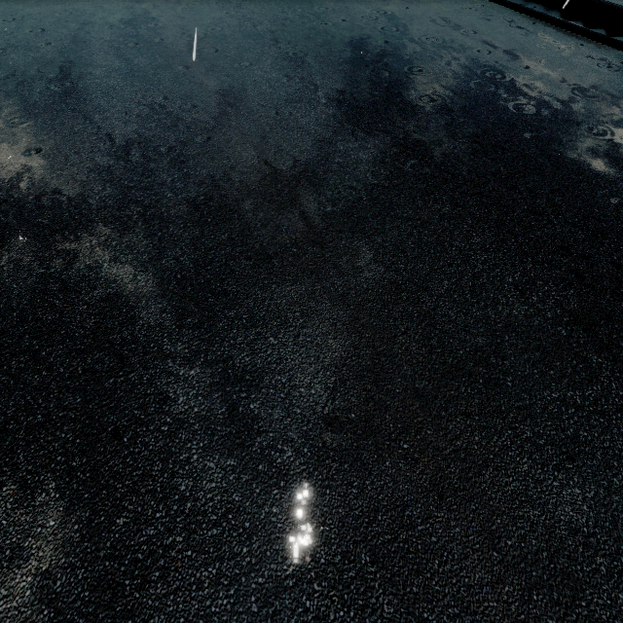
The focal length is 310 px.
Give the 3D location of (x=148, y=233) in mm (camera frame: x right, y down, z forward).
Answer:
(-1033, -496, 1974)

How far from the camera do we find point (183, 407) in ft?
4.48

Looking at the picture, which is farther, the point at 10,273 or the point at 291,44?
the point at 291,44

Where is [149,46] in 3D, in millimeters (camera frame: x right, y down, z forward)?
(-1977, -3235, 3799)

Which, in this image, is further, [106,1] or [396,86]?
[106,1]

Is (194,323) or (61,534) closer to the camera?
(61,534)

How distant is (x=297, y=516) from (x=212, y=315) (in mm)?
996

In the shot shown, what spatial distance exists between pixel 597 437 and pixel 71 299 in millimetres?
2607

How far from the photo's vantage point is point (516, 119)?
2936 millimetres

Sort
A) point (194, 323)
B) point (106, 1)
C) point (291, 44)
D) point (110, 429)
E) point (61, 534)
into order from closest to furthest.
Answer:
point (61, 534) < point (110, 429) < point (194, 323) < point (291, 44) < point (106, 1)

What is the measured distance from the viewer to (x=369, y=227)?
6.72 feet

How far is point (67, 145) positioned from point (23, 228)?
3.26 ft

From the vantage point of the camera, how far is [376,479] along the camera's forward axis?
4.02ft

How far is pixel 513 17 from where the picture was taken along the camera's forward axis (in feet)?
15.8

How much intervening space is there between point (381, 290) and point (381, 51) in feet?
12.5

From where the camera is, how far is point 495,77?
11.4 feet

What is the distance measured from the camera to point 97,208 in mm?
2094

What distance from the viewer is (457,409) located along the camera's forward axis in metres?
1.39

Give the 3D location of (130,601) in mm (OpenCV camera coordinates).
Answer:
(-588, 942, 1014)

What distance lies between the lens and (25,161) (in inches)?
94.0

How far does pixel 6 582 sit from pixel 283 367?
1172 mm

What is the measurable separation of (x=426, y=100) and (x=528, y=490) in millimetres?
3402

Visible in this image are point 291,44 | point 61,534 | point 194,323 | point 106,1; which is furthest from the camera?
point 106,1
